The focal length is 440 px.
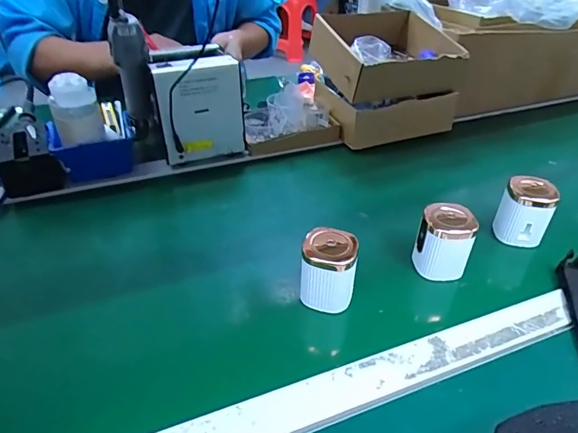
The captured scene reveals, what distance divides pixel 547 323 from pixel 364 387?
0.211m

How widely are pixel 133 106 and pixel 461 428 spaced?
63.5cm

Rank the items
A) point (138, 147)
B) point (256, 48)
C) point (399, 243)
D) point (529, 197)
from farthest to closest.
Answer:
1. point (256, 48)
2. point (138, 147)
3. point (399, 243)
4. point (529, 197)

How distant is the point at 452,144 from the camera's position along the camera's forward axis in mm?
748

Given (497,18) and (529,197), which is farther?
(497,18)

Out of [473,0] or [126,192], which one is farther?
[473,0]

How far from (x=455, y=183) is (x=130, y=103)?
52.6 centimetres

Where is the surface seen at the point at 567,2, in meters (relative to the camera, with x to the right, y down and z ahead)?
(0.498, -0.383, 0.785)

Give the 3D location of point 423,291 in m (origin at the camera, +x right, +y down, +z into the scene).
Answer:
(0.170, 0.095, 0.555)

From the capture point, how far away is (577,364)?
414 mm

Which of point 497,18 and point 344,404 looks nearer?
point 344,404

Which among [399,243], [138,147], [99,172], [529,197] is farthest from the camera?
[138,147]

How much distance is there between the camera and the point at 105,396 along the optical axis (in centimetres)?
81.3

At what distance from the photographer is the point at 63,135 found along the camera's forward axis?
630 millimetres

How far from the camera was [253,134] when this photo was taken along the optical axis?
0.755 metres

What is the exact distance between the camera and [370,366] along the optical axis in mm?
408

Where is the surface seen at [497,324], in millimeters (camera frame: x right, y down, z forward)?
(213, 110, 449)

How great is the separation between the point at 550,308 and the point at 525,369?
0.091 meters

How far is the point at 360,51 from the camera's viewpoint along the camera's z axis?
0.711 m

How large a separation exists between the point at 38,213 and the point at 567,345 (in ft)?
2.265

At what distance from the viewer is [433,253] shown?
0.487 meters

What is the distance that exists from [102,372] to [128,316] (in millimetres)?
117

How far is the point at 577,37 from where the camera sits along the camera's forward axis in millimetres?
875
